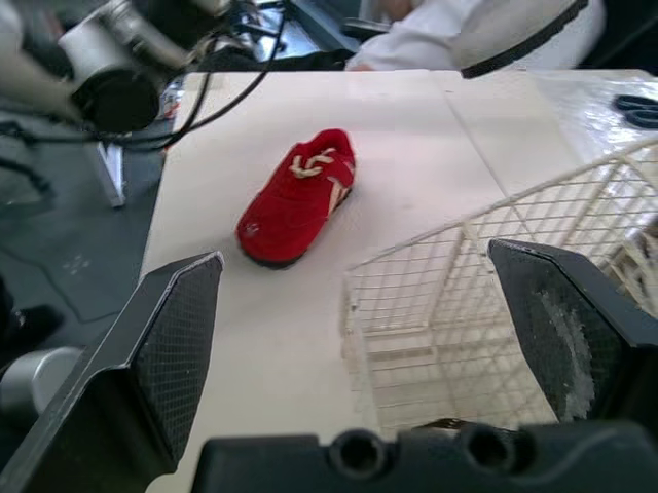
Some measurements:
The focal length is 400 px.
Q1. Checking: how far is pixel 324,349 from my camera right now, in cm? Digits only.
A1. 32.6

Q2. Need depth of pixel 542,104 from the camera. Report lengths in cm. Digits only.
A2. 61.4

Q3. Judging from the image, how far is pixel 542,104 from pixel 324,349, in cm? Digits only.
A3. 53.4

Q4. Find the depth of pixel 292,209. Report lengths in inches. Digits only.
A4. 14.0

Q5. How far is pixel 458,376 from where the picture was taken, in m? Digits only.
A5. 0.321

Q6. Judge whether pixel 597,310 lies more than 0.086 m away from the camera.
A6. no

